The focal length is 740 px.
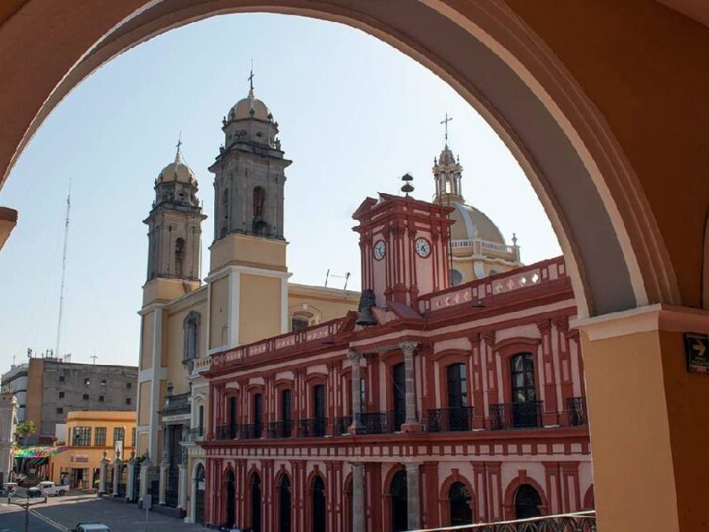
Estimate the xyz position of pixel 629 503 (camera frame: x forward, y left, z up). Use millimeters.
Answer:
(3632, -1323, -1147)

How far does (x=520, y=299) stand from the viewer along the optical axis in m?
14.4

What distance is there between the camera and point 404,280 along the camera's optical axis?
17837 millimetres

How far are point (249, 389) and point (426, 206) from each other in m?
8.92

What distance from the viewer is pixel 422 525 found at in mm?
15796

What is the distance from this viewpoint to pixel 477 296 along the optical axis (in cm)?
1557

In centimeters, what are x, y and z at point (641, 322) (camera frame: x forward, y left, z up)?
(375, -142, -28)

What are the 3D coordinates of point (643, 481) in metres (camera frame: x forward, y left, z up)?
(3.60, -1.38, -1.03)

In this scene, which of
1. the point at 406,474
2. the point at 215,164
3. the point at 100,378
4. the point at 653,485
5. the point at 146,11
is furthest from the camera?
the point at 100,378

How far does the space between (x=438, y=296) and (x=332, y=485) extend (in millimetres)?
5758

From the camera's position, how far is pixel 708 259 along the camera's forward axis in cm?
408

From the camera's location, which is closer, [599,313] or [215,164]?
[599,313]

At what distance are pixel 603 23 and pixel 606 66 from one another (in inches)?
9.1

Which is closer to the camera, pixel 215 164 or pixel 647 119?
pixel 647 119

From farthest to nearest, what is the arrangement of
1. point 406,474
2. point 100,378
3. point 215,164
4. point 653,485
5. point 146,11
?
point 100,378 → point 215,164 → point 406,474 → point 653,485 → point 146,11

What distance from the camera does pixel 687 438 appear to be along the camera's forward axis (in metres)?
3.60

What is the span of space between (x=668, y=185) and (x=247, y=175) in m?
24.6

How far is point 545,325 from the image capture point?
13.9 m

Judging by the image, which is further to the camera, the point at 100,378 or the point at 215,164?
the point at 100,378

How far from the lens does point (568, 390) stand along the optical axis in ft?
43.6

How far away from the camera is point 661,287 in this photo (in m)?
3.80

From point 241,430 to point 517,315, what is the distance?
1220 cm

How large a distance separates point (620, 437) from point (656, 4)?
234cm
